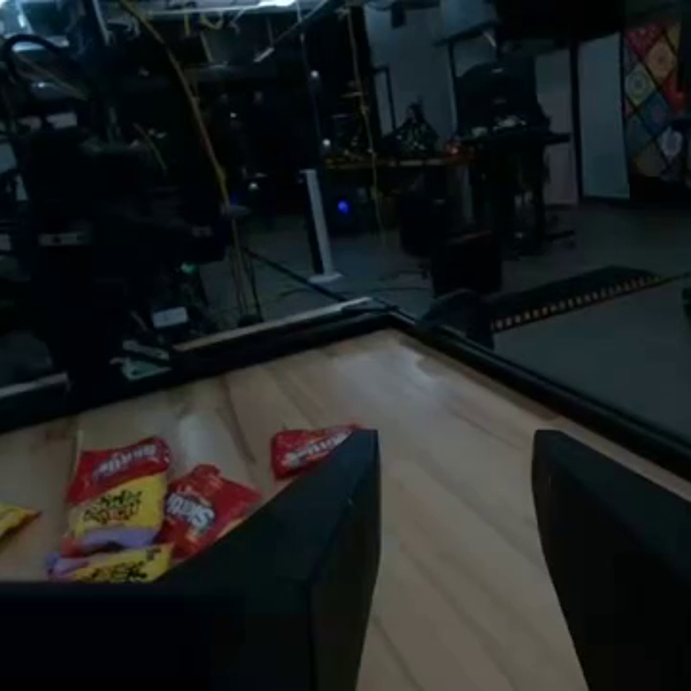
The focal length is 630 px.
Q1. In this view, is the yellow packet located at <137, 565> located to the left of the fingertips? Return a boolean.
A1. true

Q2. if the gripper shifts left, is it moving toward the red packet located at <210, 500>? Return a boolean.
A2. true

